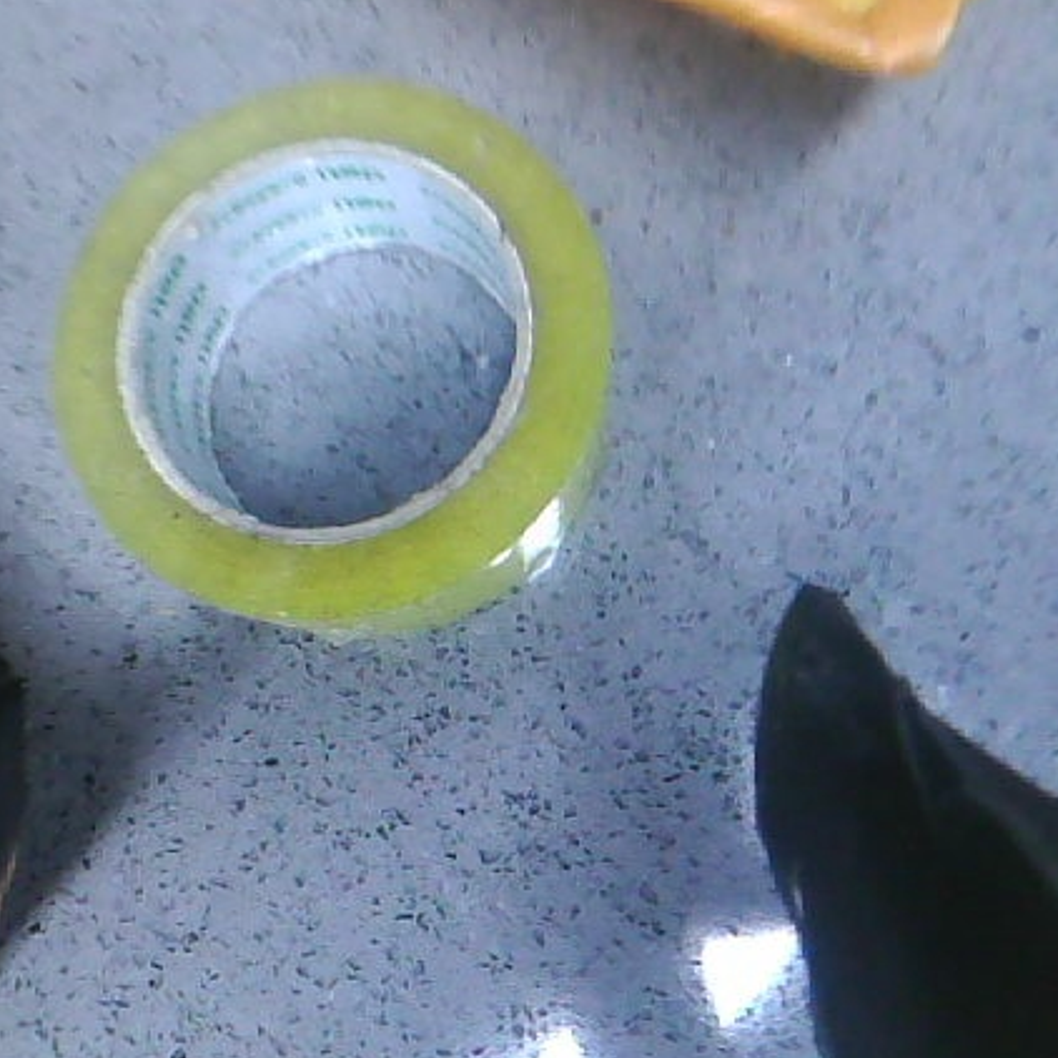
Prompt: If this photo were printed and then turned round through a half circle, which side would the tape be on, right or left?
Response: right

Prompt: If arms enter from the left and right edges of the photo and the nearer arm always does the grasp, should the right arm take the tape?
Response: no

